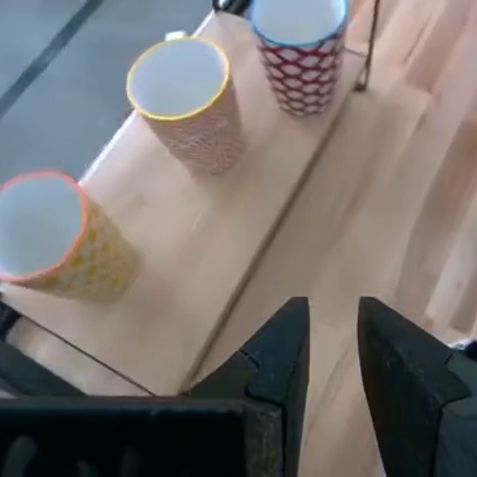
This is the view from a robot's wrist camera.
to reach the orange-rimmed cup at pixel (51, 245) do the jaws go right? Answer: no
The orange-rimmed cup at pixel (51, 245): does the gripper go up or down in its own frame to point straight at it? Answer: down
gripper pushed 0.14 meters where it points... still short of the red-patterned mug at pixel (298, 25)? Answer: yes
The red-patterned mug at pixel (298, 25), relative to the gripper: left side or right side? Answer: left
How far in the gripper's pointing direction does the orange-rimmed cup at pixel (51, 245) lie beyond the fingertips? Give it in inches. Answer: 8.1 inches
